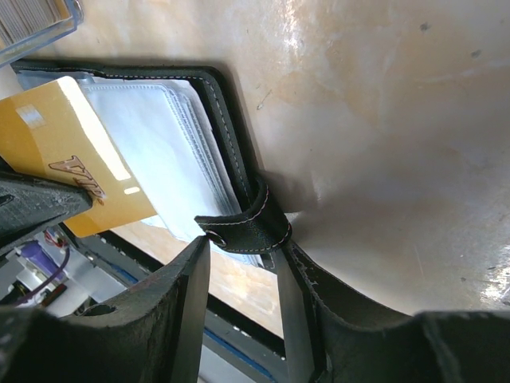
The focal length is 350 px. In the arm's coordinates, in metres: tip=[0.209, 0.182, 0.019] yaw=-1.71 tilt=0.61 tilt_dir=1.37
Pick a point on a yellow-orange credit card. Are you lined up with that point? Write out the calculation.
Yellow-orange credit card: at (42, 128)
Where the gripper would land if lowered straight down: (243, 241)
Error right in the picture: about -0.102 m
Error up in the picture: about 0.027 m
Picture right, in the arm's axes = (cos(yaw), sin(yaw)) = (cos(-1.71), sin(-1.71)) = (-0.139, -0.990)
Picture up, in the arm's axes = (-sin(yaw), cos(yaw)) = (0.990, -0.139)
Move = error right * picture right + error up * picture up = -0.102 * (-0.139, -0.990) + 0.027 * (0.990, -0.139) = (0.041, 0.097) m
Goal = tip + move = (0.209, 0.182) + (0.041, 0.097) = (0.250, 0.279) m
Distance to move = sqrt(0.041^2 + 0.097^2) = 0.105 m
Lined up (within 0.02 m)? 0.105 >= 0.02, so no
